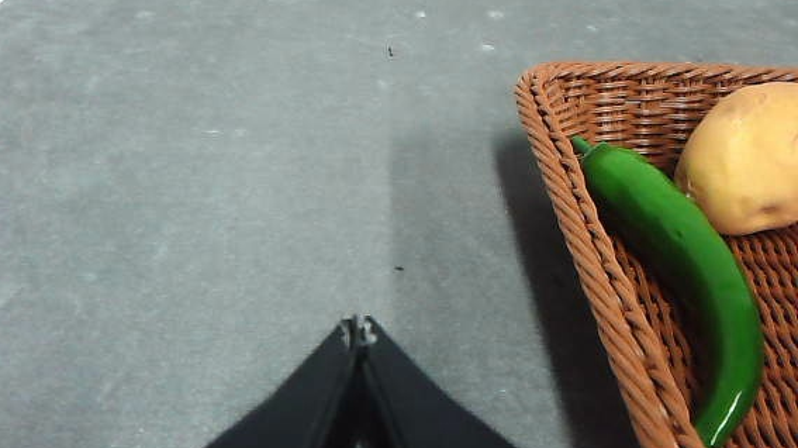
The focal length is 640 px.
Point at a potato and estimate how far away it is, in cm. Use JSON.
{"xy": [746, 157], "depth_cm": 27.3}
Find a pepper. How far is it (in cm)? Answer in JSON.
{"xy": [686, 265], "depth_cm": 25.6}
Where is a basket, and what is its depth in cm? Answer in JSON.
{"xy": [573, 237], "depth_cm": 22.7}
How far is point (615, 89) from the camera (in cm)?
33.6
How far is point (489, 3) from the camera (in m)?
0.578
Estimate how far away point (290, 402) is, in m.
0.094
